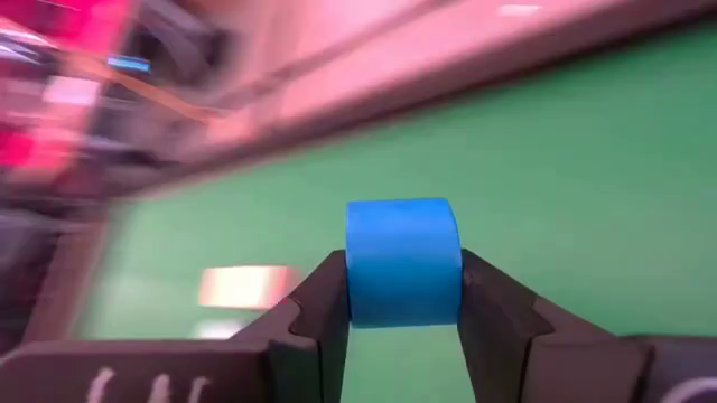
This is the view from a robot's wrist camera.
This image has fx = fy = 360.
Question: the small blue block at pixel (404,260) or the spot at (555,174) nearer to camera
Tell me briefly.
Answer: It's the small blue block at pixel (404,260).

Question: please estimate depth for the spot at (296,297)
I need it in cm. Tell me briefly.
Answer: It's about 7.4cm away.

Question: How far are the small blue block at pixel (404,260) and the spot at (174,45) from each other? I need it in cm. Tell me briefly.
Answer: That's roughly 330.9cm.

Question: Depth of the spot at (140,206) from the viewer? I need it in cm. Tell me briefly.
Answer: Looks like 58.9cm.

Question: Quick one: depth of the spot at (603,65)? I need it in cm. Tell me briefly.
Answer: About 17.6cm.

Question: What's the distance to the spot at (174,45) from the camera position? I need it in cm. Tell me briefly.
Answer: The spot at (174,45) sits about 278.8cm away.

